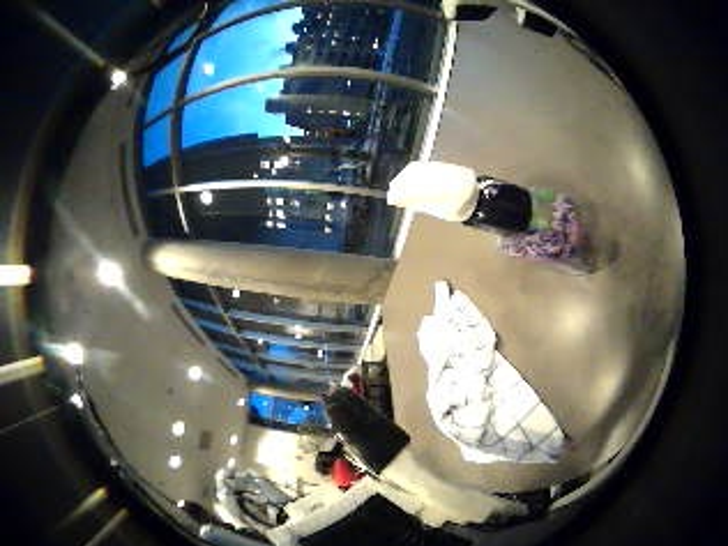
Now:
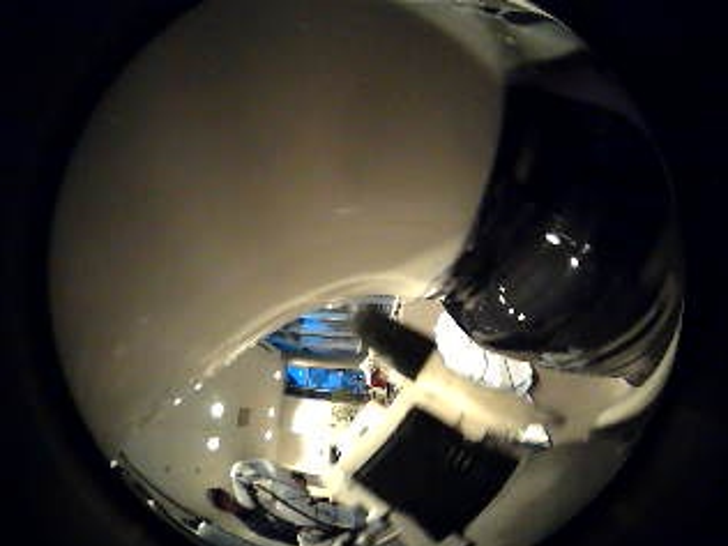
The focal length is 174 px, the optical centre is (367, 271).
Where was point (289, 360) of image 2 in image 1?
[254, 388]
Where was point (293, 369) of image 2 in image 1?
[258, 398]
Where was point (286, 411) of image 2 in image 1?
[249, 440]
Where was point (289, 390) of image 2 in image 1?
[252, 420]
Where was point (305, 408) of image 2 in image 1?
[269, 439]
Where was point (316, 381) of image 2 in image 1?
[282, 413]
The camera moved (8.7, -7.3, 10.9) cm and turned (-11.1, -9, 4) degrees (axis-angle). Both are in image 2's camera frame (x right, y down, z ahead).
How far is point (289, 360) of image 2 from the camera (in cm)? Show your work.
In image 1: (254, 388)
Lens distortion: too large to triangulate
Depth by eye ~ 597.8 cm
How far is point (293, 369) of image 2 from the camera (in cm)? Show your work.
In image 1: (258, 398)
Lens distortion: too large to triangulate
Depth by eye ~ 616.3 cm
